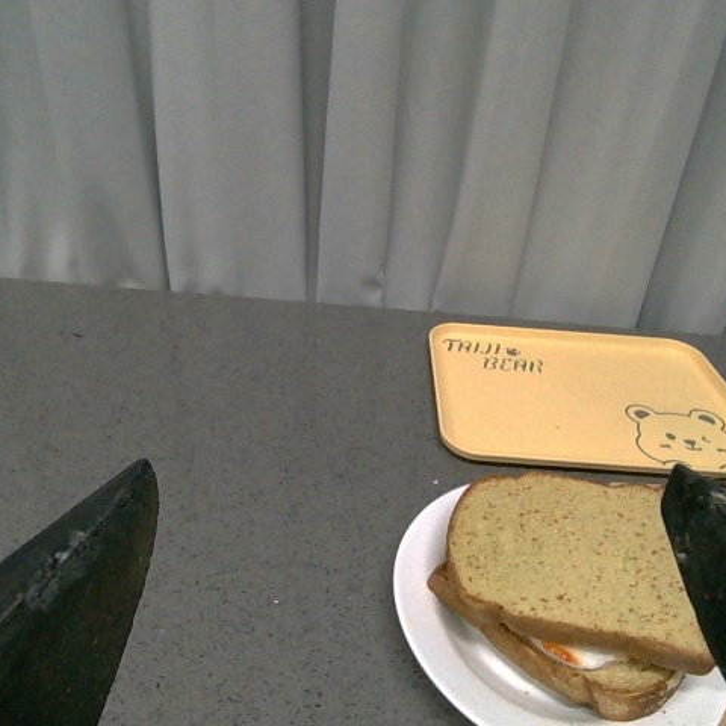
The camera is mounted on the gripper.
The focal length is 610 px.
delta to the plate @ (474,676) (gripper frame) = right by 2.3 inches; down by 9.7 inches; forward by 4.9 inches
